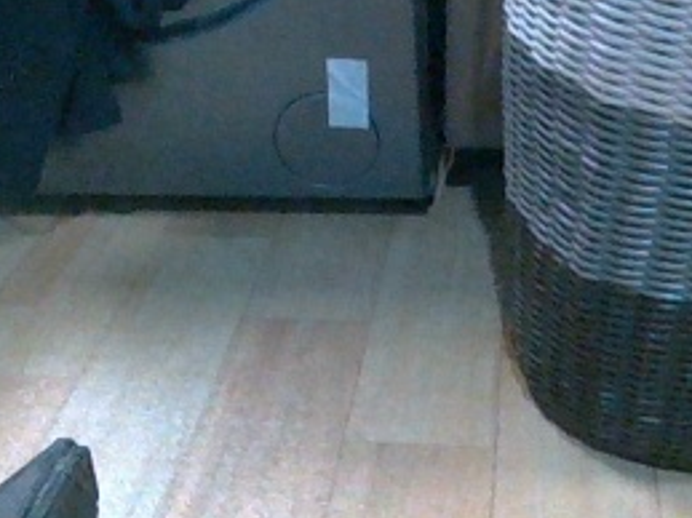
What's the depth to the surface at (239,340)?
Approximately 39.0 in.

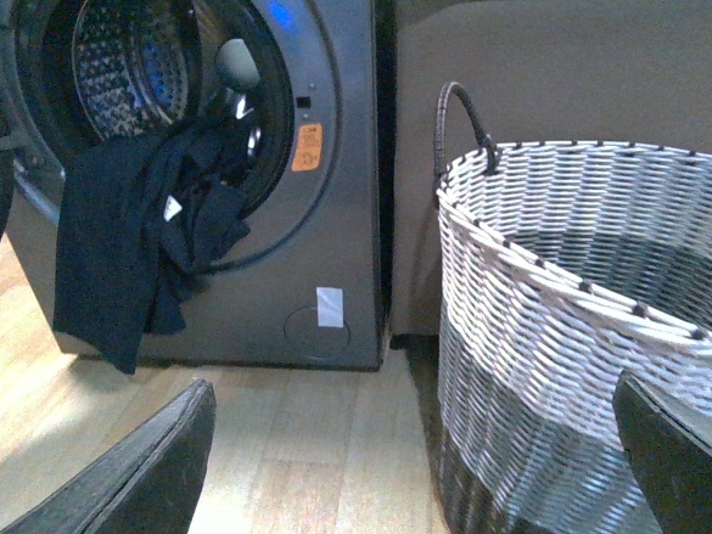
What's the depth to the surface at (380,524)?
Approximately 24.2 in.

